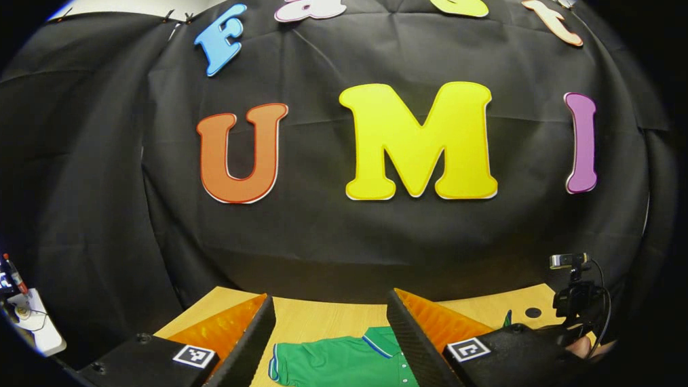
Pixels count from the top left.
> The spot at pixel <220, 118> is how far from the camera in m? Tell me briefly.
Maybe 0.46 m.
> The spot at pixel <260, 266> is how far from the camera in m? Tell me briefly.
Maybe 0.51 m.
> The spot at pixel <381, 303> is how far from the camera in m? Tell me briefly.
Maybe 0.50 m.
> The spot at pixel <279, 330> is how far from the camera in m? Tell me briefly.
Maybe 0.39 m.
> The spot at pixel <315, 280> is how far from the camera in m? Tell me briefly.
Maybe 0.50 m.
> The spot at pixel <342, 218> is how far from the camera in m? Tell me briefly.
Maybe 0.45 m.
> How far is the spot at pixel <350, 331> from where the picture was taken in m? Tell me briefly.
About 0.40 m from the camera.
